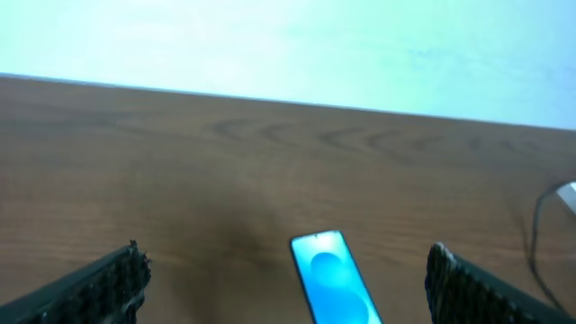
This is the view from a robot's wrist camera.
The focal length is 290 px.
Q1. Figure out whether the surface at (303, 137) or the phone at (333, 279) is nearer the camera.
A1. the phone at (333, 279)

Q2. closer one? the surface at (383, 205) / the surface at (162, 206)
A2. the surface at (162, 206)

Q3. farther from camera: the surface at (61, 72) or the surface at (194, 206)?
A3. the surface at (61, 72)

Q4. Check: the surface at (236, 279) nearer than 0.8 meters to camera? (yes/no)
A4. yes

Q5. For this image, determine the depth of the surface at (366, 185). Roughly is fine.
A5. 0.49 meters

